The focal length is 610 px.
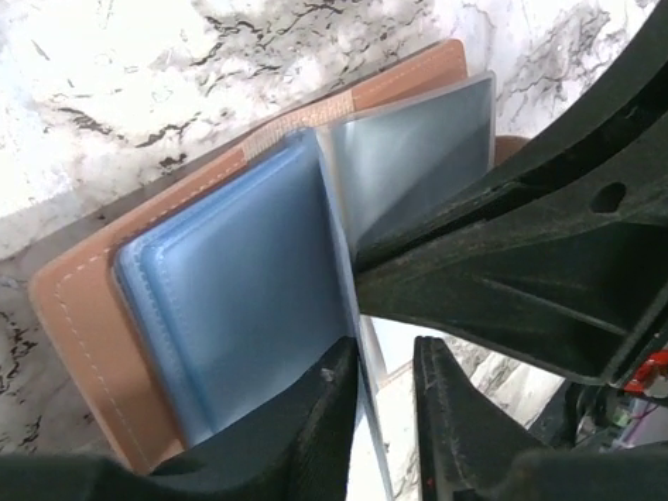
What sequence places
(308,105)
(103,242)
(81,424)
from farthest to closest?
1. (308,105)
2. (81,424)
3. (103,242)

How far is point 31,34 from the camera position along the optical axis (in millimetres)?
121

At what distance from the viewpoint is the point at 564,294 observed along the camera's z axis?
0.162 m

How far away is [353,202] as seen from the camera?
0.179 meters

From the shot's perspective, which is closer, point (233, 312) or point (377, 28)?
point (233, 312)

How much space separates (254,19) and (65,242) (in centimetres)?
6.9

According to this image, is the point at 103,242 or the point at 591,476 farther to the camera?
the point at 103,242

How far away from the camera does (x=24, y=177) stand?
125 millimetres

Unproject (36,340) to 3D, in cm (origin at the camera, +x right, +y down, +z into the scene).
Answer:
(-6.0, 1.9, 13.2)

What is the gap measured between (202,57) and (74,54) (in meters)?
0.029

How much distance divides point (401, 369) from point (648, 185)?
4.69 inches

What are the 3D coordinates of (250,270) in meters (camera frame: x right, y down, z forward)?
(-0.019, 0.005, 0.146)

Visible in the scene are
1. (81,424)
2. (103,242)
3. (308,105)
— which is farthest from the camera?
(308,105)

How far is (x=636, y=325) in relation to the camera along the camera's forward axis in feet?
0.497

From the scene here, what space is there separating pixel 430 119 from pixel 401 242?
43 mm

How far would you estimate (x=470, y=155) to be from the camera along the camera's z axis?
8.30 inches

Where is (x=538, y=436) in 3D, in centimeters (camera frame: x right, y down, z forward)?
(12.6, 11.5, 35.9)

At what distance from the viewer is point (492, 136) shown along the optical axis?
22.1 centimetres

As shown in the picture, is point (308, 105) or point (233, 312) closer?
point (233, 312)

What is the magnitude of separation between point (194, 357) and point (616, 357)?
0.366ft

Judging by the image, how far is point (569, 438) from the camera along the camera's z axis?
15.19 inches

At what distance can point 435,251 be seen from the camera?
165 millimetres

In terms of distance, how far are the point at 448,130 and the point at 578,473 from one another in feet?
0.584
